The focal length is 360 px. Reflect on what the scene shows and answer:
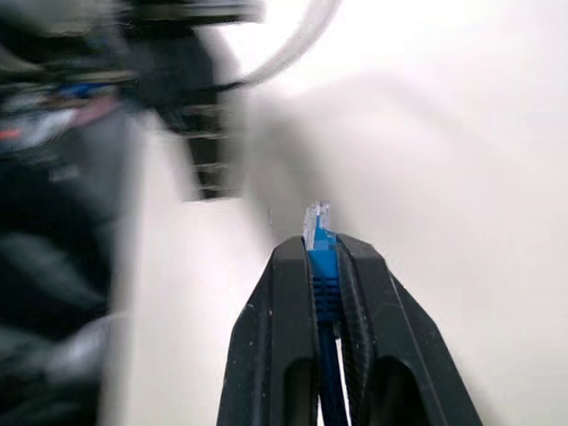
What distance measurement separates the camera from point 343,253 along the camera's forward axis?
0.081 metres

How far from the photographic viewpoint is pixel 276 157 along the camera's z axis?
0.904 ft

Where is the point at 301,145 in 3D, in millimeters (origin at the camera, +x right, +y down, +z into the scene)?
(13, -51, 276)

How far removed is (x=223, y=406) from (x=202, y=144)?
0.365ft

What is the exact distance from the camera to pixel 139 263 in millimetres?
253

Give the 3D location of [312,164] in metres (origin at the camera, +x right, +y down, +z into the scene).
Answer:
(0.020, -0.035, 0.261)

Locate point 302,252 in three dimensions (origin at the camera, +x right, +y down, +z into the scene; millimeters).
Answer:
(4, 9, 82)

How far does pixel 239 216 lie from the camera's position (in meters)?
0.249

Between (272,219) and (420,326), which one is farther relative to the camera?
(272,219)

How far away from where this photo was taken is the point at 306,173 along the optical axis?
0.258 meters

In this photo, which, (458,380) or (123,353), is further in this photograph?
(123,353)

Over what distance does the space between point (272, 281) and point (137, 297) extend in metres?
0.195

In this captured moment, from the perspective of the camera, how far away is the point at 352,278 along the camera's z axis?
72 millimetres

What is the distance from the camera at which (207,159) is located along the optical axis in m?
0.151

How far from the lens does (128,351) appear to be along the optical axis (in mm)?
213

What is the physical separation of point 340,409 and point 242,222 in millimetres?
182

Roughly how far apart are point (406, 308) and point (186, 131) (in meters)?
0.112

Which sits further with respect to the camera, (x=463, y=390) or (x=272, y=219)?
(x=272, y=219)

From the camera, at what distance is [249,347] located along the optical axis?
62mm
